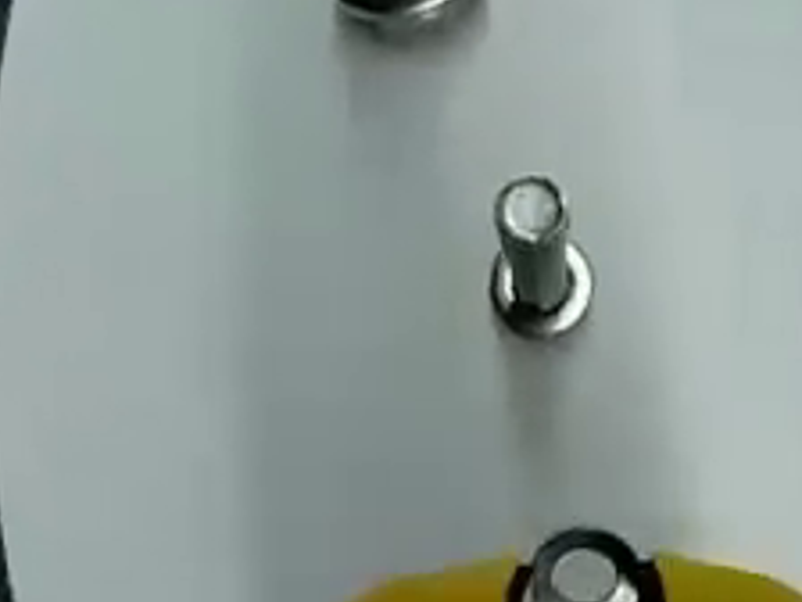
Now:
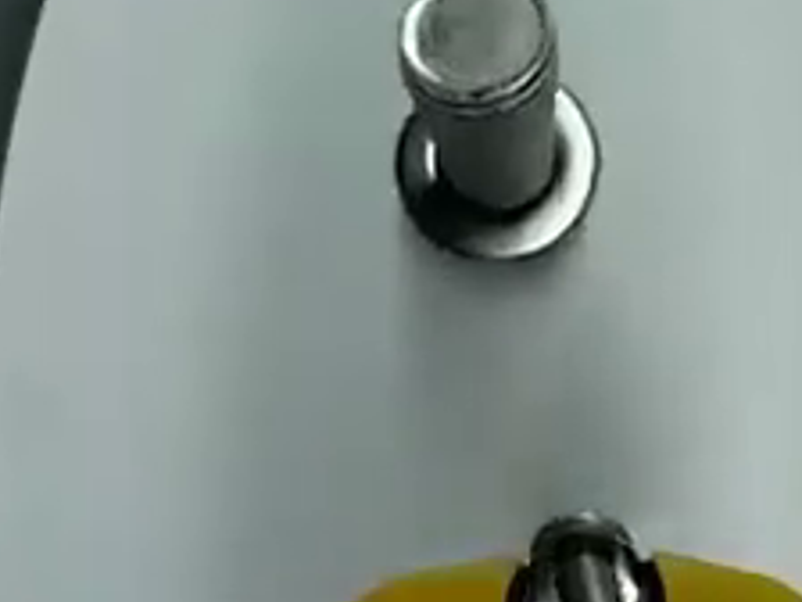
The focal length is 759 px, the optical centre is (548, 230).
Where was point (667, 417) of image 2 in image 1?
[588, 148]
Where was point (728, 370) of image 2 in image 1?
[635, 104]
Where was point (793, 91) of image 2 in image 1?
out of view
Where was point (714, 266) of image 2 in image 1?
[605, 26]
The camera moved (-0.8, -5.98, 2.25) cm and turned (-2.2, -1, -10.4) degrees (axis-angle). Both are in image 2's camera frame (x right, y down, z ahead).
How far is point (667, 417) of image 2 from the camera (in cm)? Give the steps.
Match in image 1: (588, 148)
Lens distortion: small
With the camera's turn undone = (588, 148) rotated by (2.2, 1, 10.4) degrees = (618, 128)
Shift in y = 128 - 417 = -289 px
Pixels from centre = 128 - 230 = -102 px
Depth = (focal length × move down - pixels from centre × move ahead) / shift = (759 × (-5.98) - (-102) × 2.25) / (-289) = (-4538.82 - (-229.5)) / (-289) = -4309.32 / (-289) = 14.9 cm
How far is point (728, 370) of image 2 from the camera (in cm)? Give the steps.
Match in image 1: (635, 104)
Lens distortion: small
With the camera's turn undone = (635, 104) rotated by (2.2, 1, 10.4) degrees = (673, 93)
Shift in y = 93 - 370 = -277 px
Pixels from centre = 93 - 230 = -137 px
Depth = (focal length × move down - pixels from centre × move ahead) / shift = (759 × (-5.98) - (-137) × 2.25) / (-277) = (-4538.82 - (-308.25)) / (-277) = -4230.57 / (-277) = 15.3 cm
